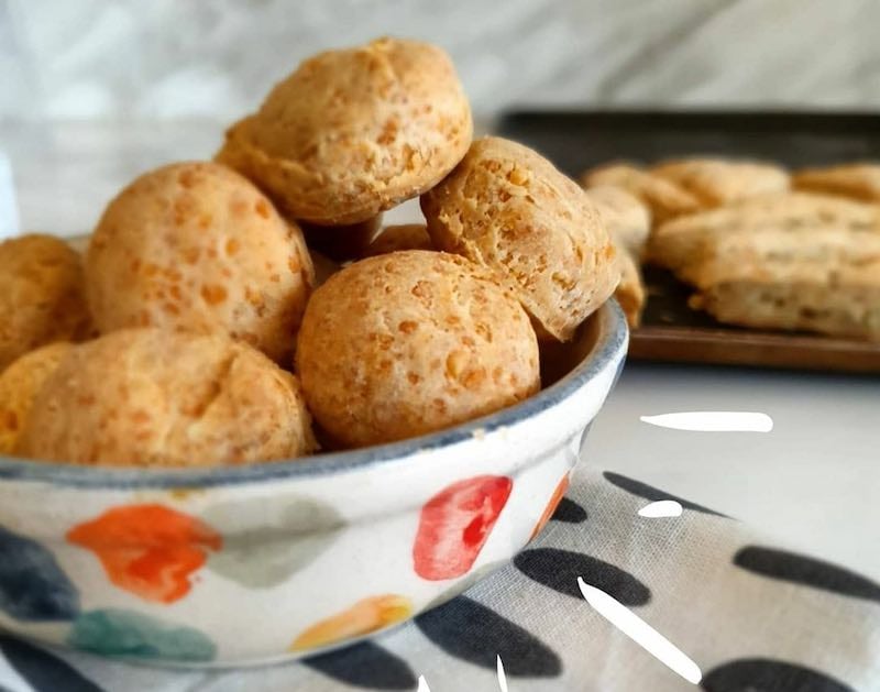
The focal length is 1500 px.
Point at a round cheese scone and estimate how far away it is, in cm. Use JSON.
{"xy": [167, 405], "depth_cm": 29.5}
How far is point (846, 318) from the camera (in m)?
0.541
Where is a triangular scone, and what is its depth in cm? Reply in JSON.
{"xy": [724, 178], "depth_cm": 74.3}
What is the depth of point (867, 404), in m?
0.492
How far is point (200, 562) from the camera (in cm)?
28.8
